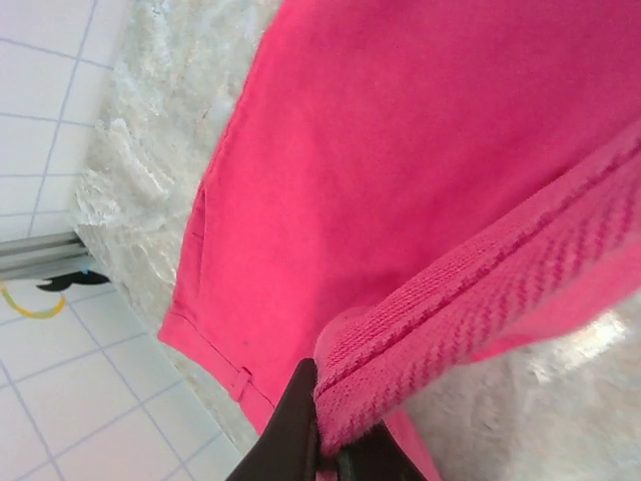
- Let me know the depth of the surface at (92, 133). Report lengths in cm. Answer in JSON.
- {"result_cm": 45.3}
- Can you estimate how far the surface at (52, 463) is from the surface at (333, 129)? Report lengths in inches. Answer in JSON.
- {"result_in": 16.2}
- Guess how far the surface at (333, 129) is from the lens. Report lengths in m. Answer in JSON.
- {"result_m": 0.285}
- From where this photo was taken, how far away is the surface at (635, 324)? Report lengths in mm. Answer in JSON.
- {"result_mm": 218}
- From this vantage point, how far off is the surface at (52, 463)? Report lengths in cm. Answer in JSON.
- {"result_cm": 37.8}
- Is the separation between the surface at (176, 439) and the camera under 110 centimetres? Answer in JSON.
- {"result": true}
